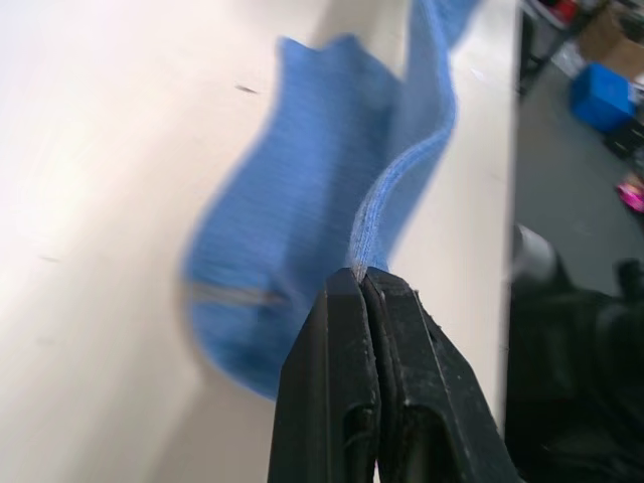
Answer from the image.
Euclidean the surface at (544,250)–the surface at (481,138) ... 0.168m
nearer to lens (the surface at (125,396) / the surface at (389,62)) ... The surface at (125,396)
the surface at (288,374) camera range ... 0.064m
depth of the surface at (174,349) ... 0.134m
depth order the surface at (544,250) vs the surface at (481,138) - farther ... The surface at (544,250)
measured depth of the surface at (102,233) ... 0.148m
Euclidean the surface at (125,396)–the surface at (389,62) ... 0.246m
